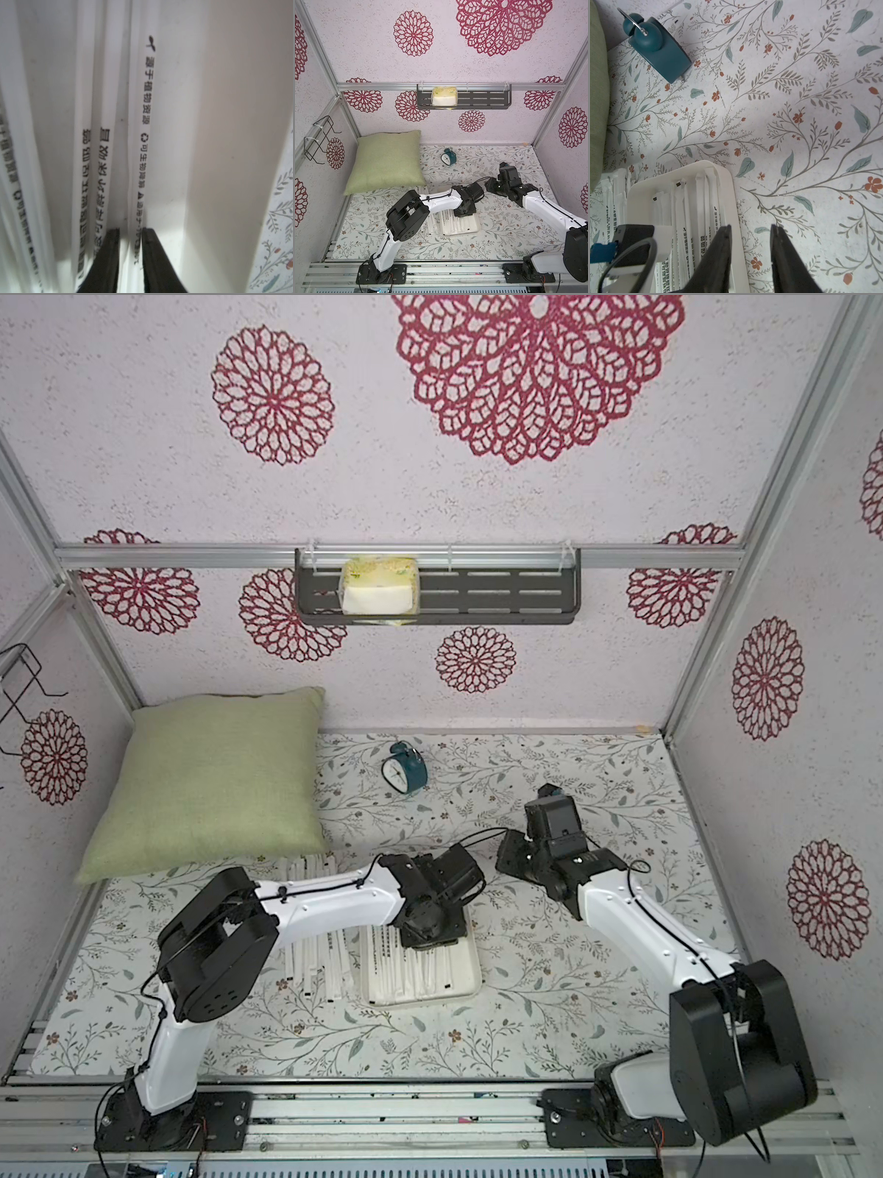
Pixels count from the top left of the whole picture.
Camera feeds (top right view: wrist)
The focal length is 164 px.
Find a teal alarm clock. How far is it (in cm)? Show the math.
Location: (660, 51)
Endpoints: (638, 53), (665, 28)
Apparent span = sqrt((665 - 638)**2 + (53 - 28)**2) = 37 px
Physical span ~ 5.4 cm
Depth = focal length * physical span / apparent span = 164 * 5.4 / 37 = 23.9 cm
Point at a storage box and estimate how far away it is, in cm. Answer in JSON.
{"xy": [680, 175], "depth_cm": 26.2}
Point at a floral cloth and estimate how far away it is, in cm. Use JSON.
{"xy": [847, 127], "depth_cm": 19.1}
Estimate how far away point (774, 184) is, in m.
0.22
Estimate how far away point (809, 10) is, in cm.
23.3
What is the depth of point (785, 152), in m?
0.22
